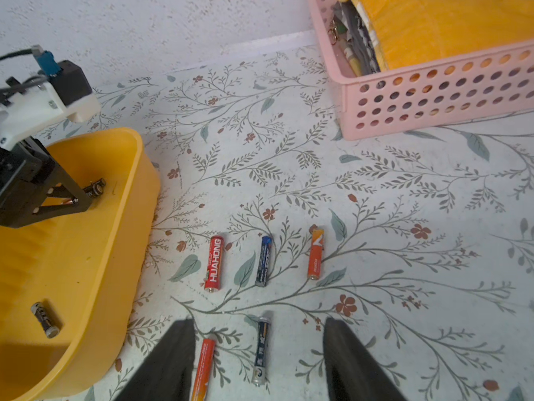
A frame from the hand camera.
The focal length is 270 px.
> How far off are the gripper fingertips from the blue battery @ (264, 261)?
Approx. 14.9 cm.
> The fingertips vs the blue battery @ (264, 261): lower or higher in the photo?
Lower.
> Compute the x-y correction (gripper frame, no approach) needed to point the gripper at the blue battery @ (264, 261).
Right by 0.4 cm / down by 7.9 cm.
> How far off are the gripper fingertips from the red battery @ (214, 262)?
Approx. 16.0 cm.
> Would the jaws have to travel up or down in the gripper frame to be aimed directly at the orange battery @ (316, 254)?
Down.
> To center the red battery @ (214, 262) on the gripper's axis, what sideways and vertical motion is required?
Left by 4.2 cm / down by 8.4 cm.
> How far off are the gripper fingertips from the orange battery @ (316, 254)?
Approx. 15.0 cm.
